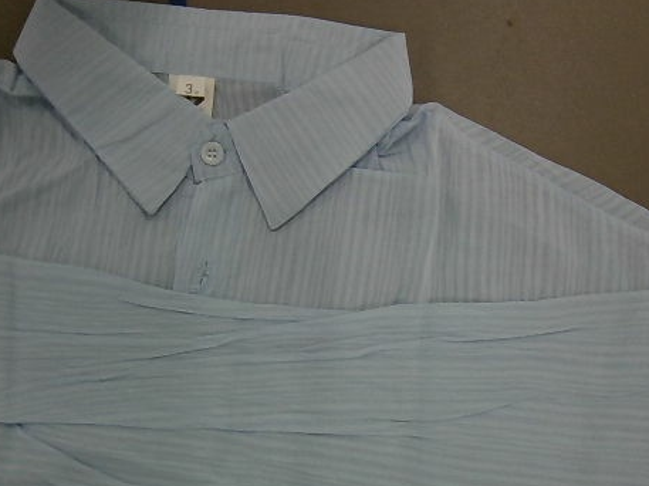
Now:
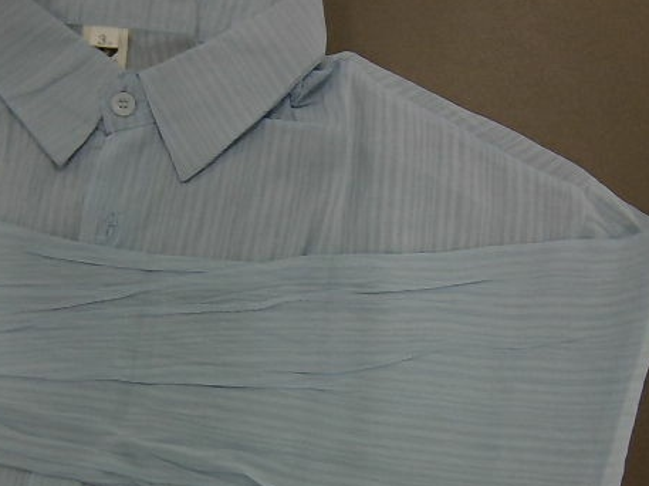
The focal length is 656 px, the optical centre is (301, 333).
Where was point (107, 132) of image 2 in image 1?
[196, 181]
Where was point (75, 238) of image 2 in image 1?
[169, 286]
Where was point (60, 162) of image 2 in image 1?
[150, 210]
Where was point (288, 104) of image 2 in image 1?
[376, 154]
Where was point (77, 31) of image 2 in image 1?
[163, 80]
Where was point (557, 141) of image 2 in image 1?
[640, 190]
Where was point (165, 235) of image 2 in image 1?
[258, 283]
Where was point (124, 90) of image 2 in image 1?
[213, 139]
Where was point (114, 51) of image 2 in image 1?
[200, 100]
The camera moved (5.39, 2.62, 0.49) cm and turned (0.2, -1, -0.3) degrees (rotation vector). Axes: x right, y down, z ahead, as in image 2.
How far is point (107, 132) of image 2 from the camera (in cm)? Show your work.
Match in image 1: (196, 181)
Lens distortion: small
Corrected for the turn = (196, 181) rotated by (-0.2, 1, 0.3) degrees = (209, 183)
Shift in x = 209 - 107 = 102 px
Pixels from centre = 209 - 301 = -92 px
Depth = (focal length × move right - pixels from centre × move ahead) / shift = (656 × 5.39 - (-92) × 0.49) / 102 = (3535.84 - (-45.08)) / 102 = 3580.92 / 102 = 35.1 cm
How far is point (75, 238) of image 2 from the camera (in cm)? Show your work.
Match in image 1: (169, 286)
Lens distortion: small
Corrected for the turn = (169, 286) rotated by (-0.2, 1, 0.3) degrees = (181, 288)
Shift in x = 181 - 75 = 106 px
Pixels from centre = 181 - 301 = -120 px
Depth = (focal length × move right - pixels from centre × move ahead) / shift = (656 × 5.39 - (-120) × 0.49) / 106 = (3535.84 - (-58.8)) / 106 = 3594.64 / 106 = 33.9 cm
